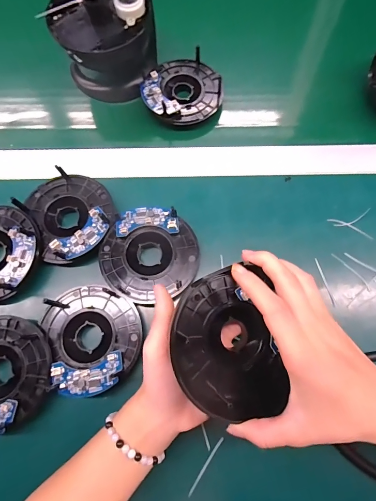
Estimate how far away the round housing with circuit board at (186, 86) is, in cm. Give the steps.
Endpoints: (152, 112), (215, 71)
True size ≈ 9.7 cm
Size in pixels = √((215 − 152)² + (112 − 71)²) = 75 px
Focal length ≈ 300 px
Distance from the camera = focal length × true size / size in pixels = 300 × 9.7 / 75 = 38.8 cm
